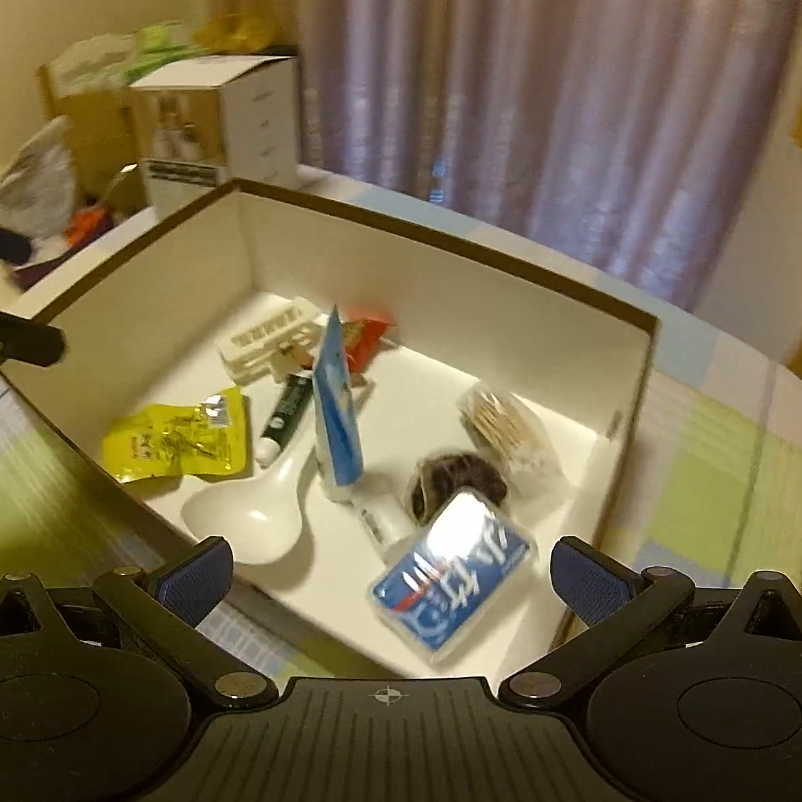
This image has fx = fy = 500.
Please estimate the real-world length of the blue-labelled case, taking its longest visible dimension. (in inches)
Answer: 3.2
Guess how far the printed carton is from the lens. (in inches)
Answer: 15.9
In this picture, how far from the camera is the yellow packet in inches?
Answer: 12.8
From where this photo was taken, how far away is the white spoon in inches?
Answer: 11.8
Need depth of the larger tube from the camera. (in inches)
Answer: 9.7
What would you say the width of the blue-labelled case is in inches?
Answer: 2.0
